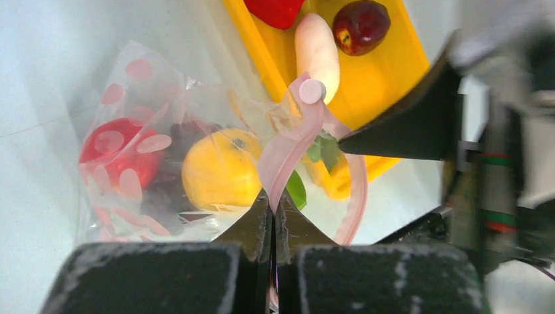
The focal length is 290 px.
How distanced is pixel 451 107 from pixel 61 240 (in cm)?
38.5

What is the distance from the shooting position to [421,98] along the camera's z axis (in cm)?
17.3

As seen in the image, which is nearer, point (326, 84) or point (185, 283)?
point (185, 283)

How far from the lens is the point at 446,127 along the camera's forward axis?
0.608ft

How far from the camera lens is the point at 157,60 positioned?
0.354 metres

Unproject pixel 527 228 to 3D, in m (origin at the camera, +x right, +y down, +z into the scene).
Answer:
(0.090, 0.026, 0.102)

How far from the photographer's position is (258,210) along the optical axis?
10.9 cm

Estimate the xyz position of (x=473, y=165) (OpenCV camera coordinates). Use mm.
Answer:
(80, 3, 117)

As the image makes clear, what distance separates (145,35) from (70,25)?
0.254 ft

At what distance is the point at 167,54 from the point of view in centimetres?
35.9

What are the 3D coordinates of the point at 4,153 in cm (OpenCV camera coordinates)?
(-28.3, -0.4, 29.6)

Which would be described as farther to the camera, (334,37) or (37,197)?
(334,37)

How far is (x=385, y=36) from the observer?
453 mm

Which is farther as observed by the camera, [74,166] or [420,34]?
[420,34]

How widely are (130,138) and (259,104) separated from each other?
0.539 ft

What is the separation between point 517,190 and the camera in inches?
4.11

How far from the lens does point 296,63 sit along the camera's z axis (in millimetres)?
419

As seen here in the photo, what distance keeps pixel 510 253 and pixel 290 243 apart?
8.1 cm

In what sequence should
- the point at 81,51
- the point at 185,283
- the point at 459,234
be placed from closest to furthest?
the point at 185,283 → the point at 459,234 → the point at 81,51

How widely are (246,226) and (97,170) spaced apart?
0.267 meters

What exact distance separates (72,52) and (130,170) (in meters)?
0.158

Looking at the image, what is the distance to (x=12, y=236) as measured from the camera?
29.5 cm

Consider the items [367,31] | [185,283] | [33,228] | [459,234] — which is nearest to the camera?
[185,283]
